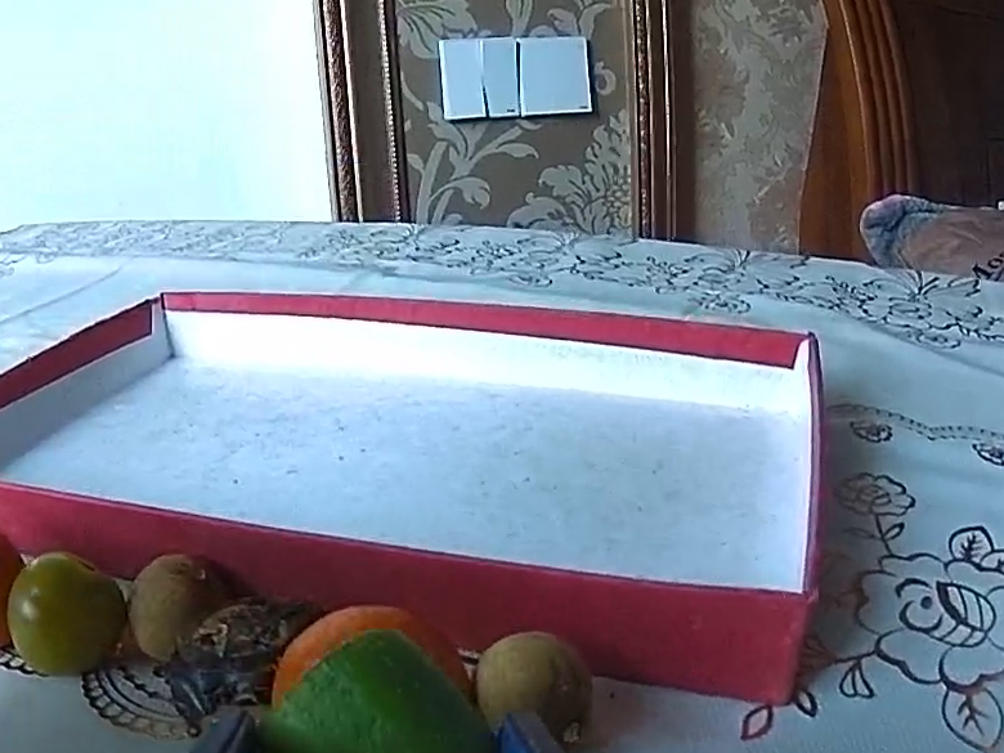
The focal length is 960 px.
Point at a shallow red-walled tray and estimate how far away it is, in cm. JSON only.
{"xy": [594, 479], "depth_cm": 32.7}
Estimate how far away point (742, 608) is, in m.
0.21
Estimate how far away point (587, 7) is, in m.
0.95
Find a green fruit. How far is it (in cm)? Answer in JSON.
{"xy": [65, 606], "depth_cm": 24.8}
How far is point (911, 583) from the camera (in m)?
0.26
